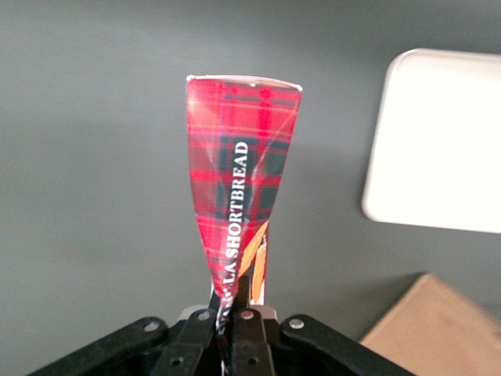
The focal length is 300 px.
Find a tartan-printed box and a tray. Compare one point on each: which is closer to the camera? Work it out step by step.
Tartan-printed box: at (241, 168), depth ≈ 10.5 cm
Tray: at (438, 141), depth ≈ 47.3 cm
Depths: 10.5 < 47.3
Closer to the camera: tartan-printed box
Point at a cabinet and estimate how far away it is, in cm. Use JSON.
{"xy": [438, 330], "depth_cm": 46.6}
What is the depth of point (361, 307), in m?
0.56
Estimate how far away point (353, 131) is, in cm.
47.7
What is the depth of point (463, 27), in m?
0.43
